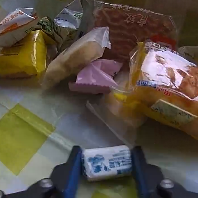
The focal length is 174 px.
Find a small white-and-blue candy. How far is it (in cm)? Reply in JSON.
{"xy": [106, 163], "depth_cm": 11.0}
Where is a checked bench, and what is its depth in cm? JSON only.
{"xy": [14, 137], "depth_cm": 13.6}
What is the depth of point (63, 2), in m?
0.214
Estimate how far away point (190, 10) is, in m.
0.166
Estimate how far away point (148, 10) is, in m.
0.160
